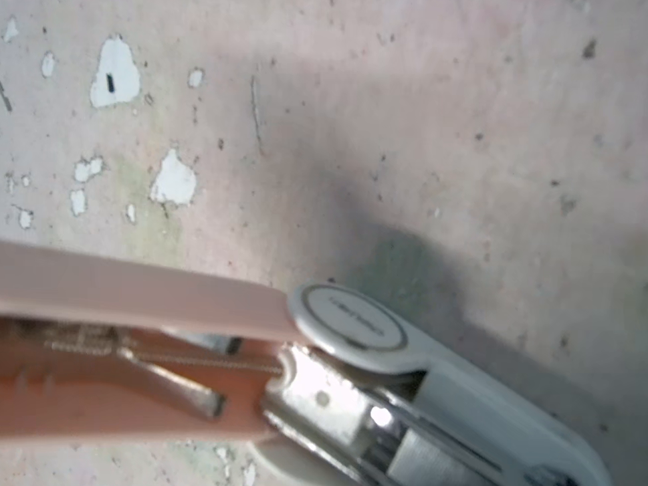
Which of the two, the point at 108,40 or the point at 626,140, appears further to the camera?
the point at 108,40

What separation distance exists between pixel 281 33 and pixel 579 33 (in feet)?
0.197

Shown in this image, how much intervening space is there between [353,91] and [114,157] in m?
0.077

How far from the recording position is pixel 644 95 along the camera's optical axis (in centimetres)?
7.0

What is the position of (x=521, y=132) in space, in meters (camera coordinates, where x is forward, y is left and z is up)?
(0.079, -0.035, 0.018)

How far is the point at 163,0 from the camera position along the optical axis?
12.2 cm

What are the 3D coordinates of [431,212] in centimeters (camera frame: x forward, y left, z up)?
(8.8, -2.1, 0.5)

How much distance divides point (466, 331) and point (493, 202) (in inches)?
0.92

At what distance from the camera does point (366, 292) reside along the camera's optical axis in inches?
3.76

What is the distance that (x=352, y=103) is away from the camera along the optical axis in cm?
9.6

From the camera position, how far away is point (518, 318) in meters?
0.080

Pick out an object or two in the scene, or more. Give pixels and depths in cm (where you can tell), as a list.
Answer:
- stapler (214, 388)
- desk (527, 67): 7.9 cm

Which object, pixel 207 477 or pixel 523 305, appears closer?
pixel 523 305

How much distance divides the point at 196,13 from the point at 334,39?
0.040 metres

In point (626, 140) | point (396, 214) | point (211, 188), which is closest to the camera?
point (626, 140)

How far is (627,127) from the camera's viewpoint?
0.071 metres

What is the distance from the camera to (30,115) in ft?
0.508

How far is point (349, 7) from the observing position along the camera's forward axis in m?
0.095
